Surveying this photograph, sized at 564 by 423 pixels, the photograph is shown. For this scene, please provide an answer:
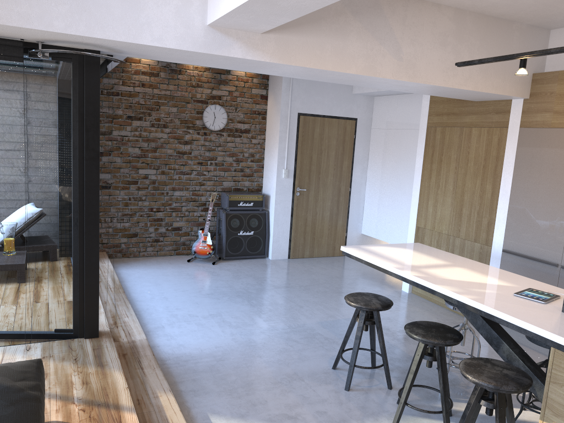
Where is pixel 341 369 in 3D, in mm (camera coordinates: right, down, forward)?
(468, 1176, 3823)

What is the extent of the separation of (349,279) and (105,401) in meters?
4.05

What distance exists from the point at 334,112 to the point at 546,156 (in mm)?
3422

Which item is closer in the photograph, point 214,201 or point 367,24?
point 367,24

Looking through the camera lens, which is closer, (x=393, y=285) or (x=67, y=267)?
(x=67, y=267)

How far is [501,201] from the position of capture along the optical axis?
4.71m

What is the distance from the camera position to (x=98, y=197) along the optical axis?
3.46 m

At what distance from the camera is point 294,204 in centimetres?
712

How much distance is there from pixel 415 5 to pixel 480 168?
1922 millimetres

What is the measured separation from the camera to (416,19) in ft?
12.3

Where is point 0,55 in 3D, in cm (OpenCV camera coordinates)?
(-175, -102, 303)

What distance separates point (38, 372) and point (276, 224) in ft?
15.9

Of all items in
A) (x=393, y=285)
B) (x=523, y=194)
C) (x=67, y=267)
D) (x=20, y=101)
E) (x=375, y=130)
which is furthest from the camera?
(x=375, y=130)

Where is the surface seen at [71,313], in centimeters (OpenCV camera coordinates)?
(-155, 69, 359)

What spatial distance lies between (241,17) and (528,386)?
2505 mm

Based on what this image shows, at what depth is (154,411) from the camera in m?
2.90

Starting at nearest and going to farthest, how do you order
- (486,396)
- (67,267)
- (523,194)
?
(486,396) < (67,267) < (523,194)

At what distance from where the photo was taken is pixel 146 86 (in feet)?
21.0

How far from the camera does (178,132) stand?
22.0 feet

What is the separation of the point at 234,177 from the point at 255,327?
3102 millimetres

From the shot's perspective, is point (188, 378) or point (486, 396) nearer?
point (486, 396)

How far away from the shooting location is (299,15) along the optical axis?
2688 mm

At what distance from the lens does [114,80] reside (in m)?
6.23
